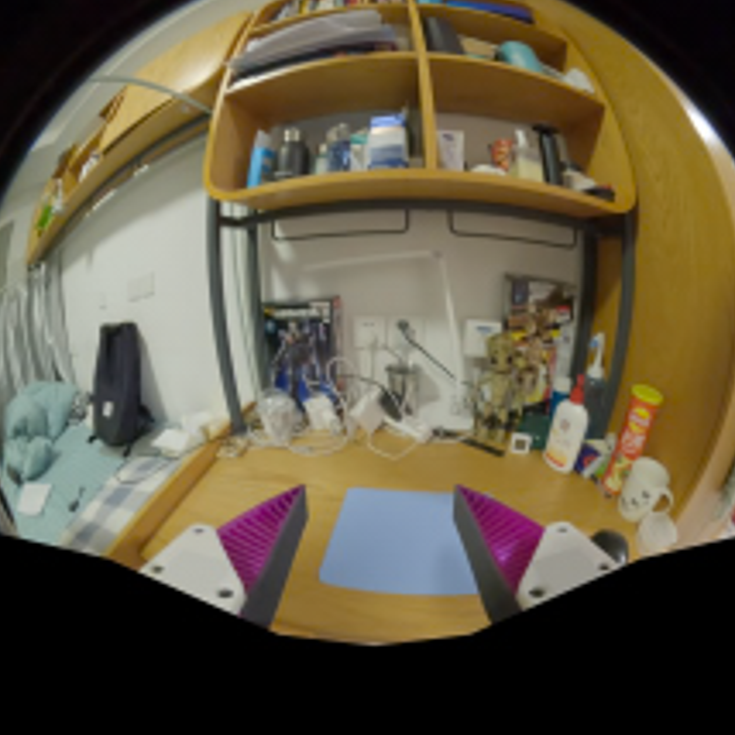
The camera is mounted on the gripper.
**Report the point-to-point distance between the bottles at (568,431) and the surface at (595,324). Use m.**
They're about 0.347 m apart.

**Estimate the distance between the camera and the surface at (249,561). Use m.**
Approximately 0.083 m.

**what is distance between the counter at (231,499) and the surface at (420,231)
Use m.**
Best guess: 0.721 m.

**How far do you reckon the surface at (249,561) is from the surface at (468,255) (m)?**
Best guess: 0.744 m.

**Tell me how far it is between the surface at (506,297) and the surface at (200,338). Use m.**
Around 0.895 m, point to point.

